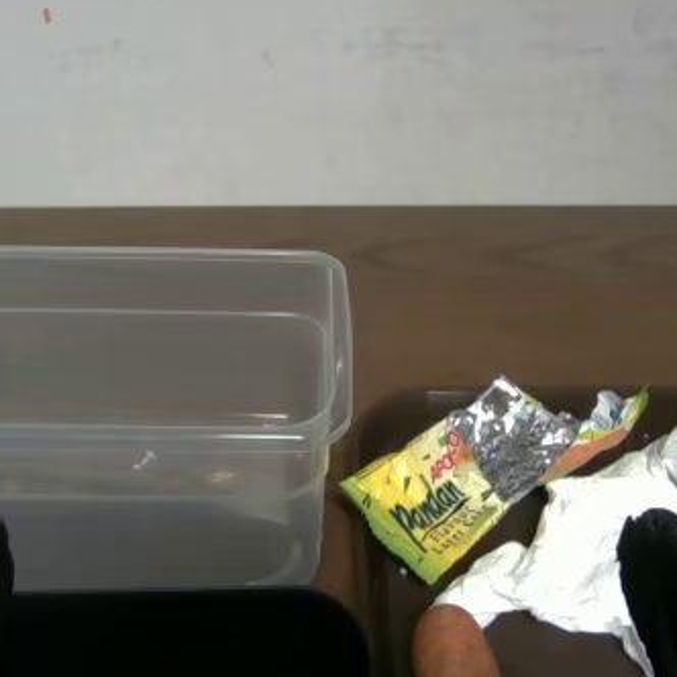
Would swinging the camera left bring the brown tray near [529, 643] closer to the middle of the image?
no
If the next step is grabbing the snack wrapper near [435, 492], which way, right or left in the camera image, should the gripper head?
right
